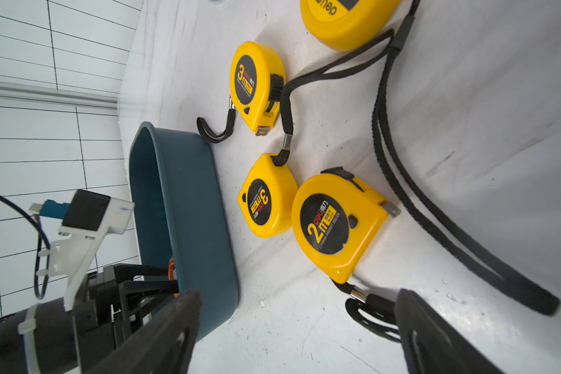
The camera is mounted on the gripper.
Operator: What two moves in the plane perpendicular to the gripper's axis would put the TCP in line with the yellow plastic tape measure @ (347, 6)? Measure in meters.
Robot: 0.024 meters to the right and 0.109 meters up
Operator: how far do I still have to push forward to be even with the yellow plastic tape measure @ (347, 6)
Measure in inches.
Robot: roughly 2.9 inches
